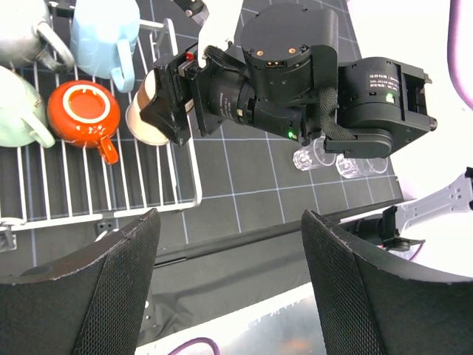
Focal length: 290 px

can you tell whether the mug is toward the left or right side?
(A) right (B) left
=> B
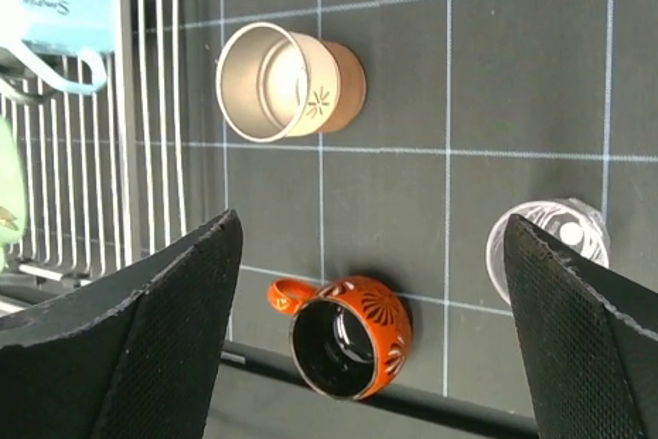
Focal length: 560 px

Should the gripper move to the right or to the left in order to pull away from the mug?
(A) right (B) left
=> A
